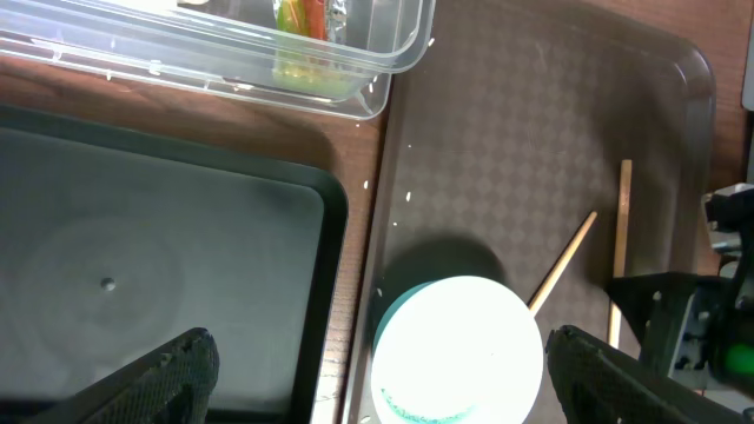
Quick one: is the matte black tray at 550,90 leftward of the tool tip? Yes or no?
No.
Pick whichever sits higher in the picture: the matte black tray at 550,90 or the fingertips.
The matte black tray at 550,90.
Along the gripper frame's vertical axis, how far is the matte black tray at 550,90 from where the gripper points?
2.5 centimetres up.
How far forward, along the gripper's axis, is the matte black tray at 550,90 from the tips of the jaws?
Around 25.8 centimetres.
